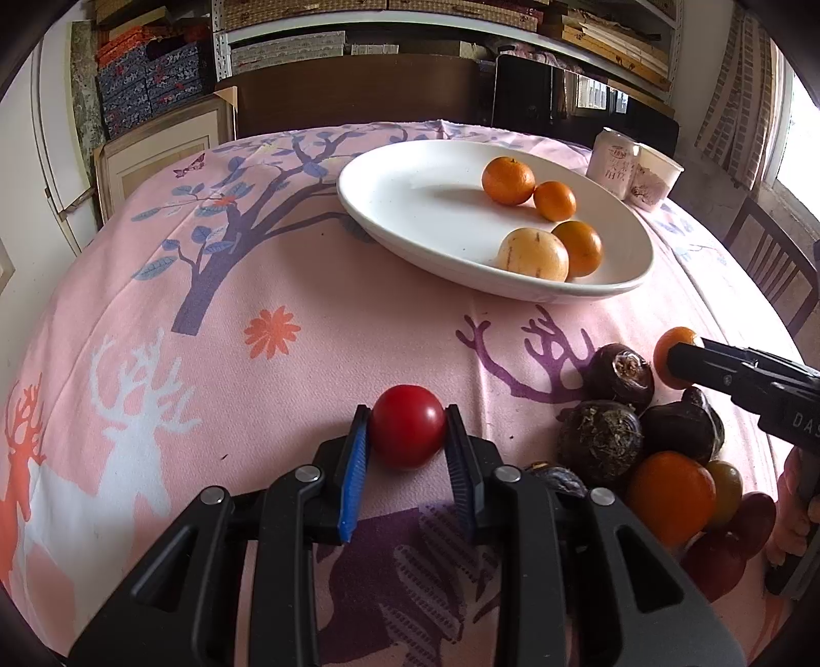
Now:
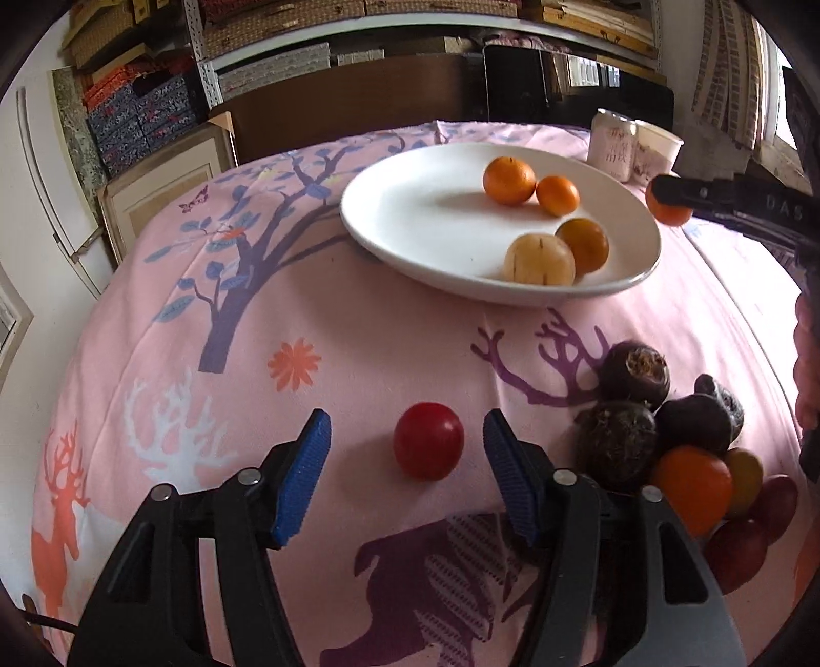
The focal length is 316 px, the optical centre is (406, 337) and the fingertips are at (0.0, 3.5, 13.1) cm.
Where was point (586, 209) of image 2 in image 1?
[581, 217]
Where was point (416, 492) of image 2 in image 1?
[389, 477]
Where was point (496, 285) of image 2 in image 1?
[490, 270]
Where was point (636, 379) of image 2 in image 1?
[622, 382]
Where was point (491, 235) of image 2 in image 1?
[486, 229]
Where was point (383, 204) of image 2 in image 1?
[381, 187]
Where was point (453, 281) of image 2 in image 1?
[445, 263]
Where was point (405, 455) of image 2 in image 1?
[380, 437]
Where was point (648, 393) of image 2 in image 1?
[633, 396]
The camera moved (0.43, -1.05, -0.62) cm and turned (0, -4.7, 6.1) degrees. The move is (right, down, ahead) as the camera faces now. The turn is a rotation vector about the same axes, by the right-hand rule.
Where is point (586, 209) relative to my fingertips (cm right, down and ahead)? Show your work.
In image 1: (581, 217)
Lens distortion: large, but it has little effect on this depth
With the camera's turn undone = (581, 217) rotated by (0, 4.7, -6.1) degrees = (602, 191)
Shift in y = 191 - 209 = -18 px
Pixels from centre = 191 - 337 = -146 px
Depth = (focal length × move down - pixels from centre × move ahead) / shift = (316 × (-1.05) - (-146) × (-0.62)) / (-18) = (-331.8 - 90.52) / (-18) = -422.32 / (-18) = 23.5 cm
Right of the camera ≈ 16.3 cm
Down from the camera ≈ -11.5 cm
From the fingertips = (right, down, depth) - fingertips = (16.3, -11.5, 23.5) - (0.0, 3.5, 13.1) = (16.3, -15.0, 10.4) cm
Between the fingers? no
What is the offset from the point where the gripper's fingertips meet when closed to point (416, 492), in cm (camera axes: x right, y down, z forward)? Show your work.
In image 1: (389, 477)
Lens distortion: too large to triangulate
Estimated depth ≈ 12.1 cm
Right of the camera ≈ 0.5 cm
Down from the camera ≈ 6.5 cm
From the fingertips = (right, down, depth) - fingertips = (0.5, 6.5, 12.1) - (0.0, 3.5, 13.1) = (0.5, 3.0, -1.0) cm
Between the fingers? no
